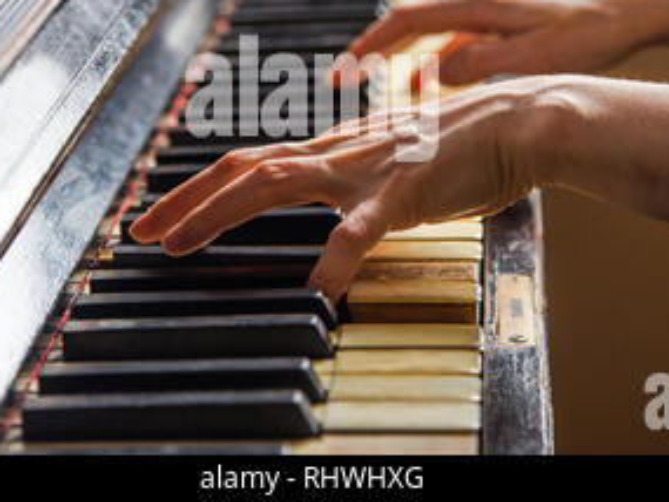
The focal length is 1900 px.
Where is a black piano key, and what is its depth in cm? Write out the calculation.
Position in the image: (170, 416)
Edges: (24, 418), (313, 416)
Size in the image = sqrt((313 - 24)^2 + (418 - 416)^2) = 289 px
Actual size ≈ 9.3 cm
Depth = focal length * actual size / size in the image = 1900 * 9.3 / 289 = 61.1 cm
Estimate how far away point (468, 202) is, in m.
0.706
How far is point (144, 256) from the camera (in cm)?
69.7
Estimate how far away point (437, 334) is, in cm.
66.8
